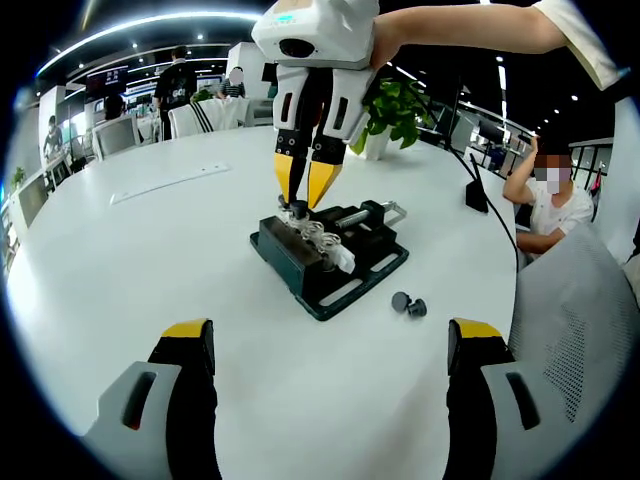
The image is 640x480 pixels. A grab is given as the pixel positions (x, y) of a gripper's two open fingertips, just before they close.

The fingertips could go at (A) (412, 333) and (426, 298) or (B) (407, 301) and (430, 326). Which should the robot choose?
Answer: A

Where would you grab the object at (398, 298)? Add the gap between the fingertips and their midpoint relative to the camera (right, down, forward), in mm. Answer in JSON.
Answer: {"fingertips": [[402, 321], [412, 295]], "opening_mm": 37, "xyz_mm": [79, 74, 186]}

